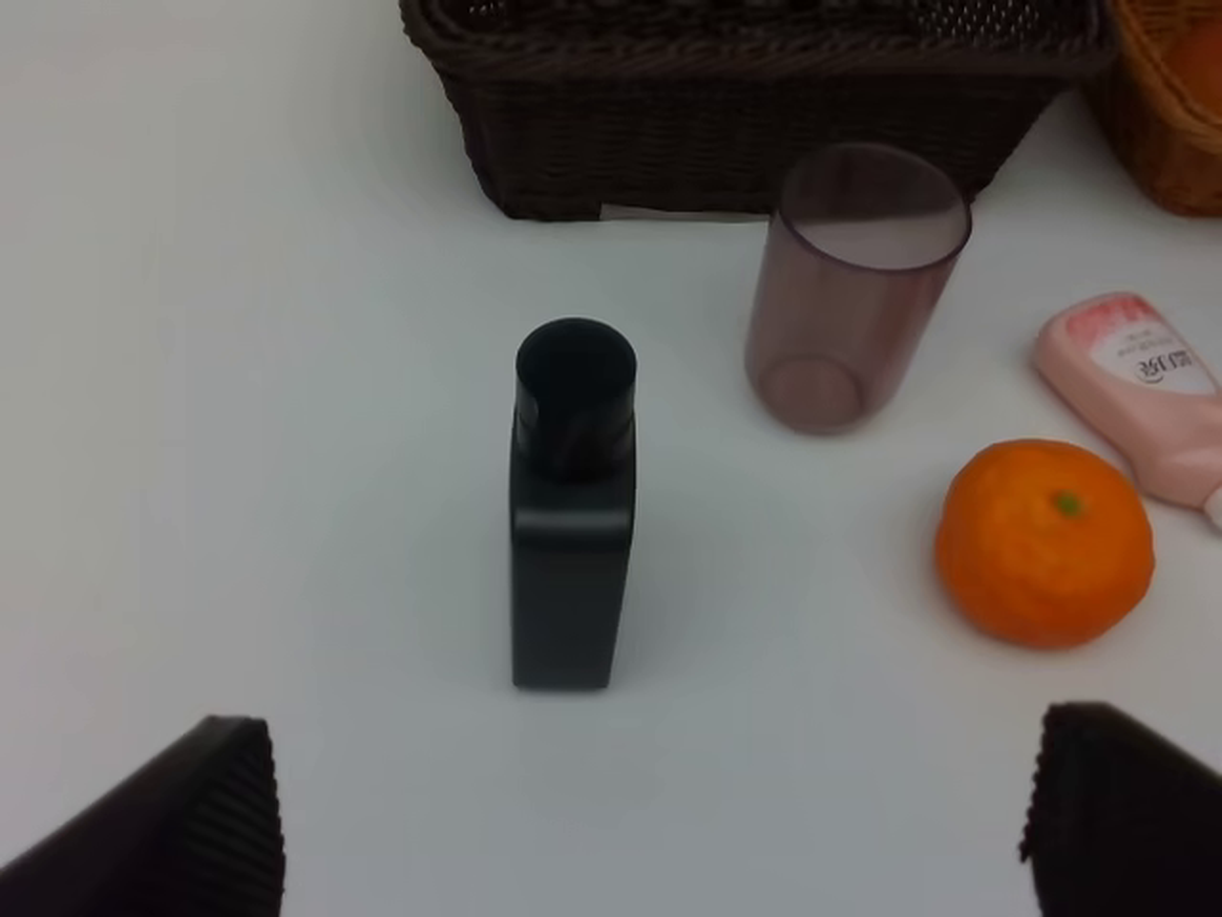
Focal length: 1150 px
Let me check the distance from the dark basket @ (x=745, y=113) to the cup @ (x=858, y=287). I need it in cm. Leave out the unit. 12.6
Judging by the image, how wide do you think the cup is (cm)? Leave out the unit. 6.3
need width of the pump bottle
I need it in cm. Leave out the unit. 3.2
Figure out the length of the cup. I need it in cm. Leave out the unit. 11.4
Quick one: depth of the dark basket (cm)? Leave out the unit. 47.6
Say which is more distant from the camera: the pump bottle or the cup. cup
